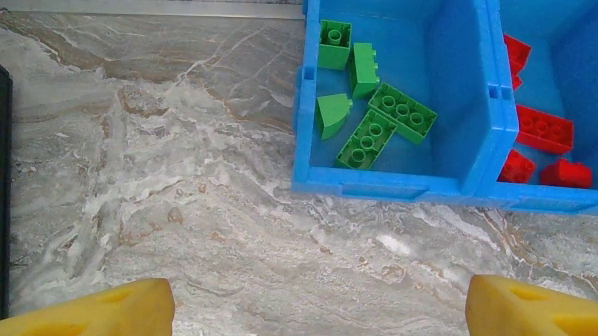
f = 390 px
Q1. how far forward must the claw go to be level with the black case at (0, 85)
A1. ~0.27 metres

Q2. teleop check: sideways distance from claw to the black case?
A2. left by 0.29 metres

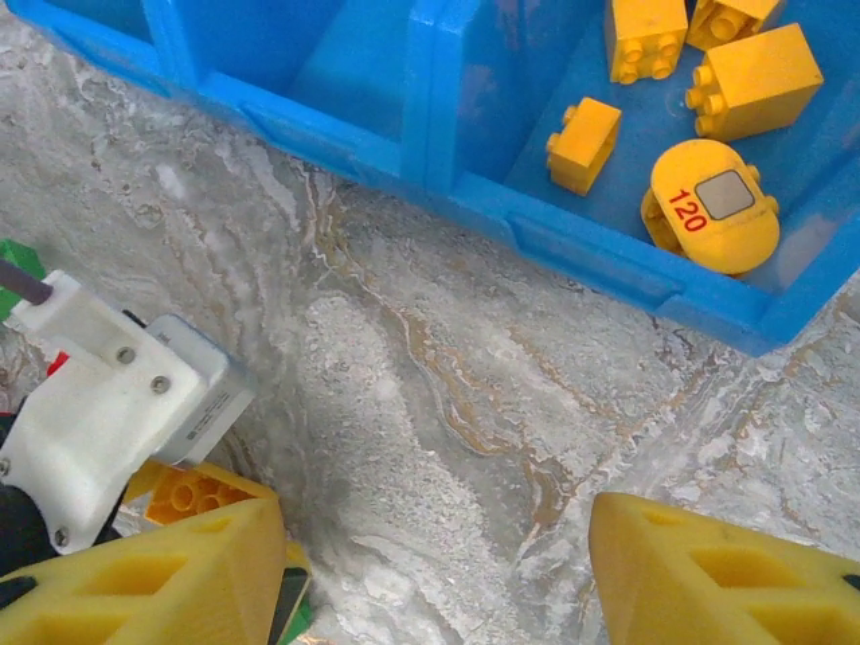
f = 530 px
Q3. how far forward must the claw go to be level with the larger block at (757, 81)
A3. ~0.18 metres

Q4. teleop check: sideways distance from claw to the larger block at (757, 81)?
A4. right by 0.14 metres

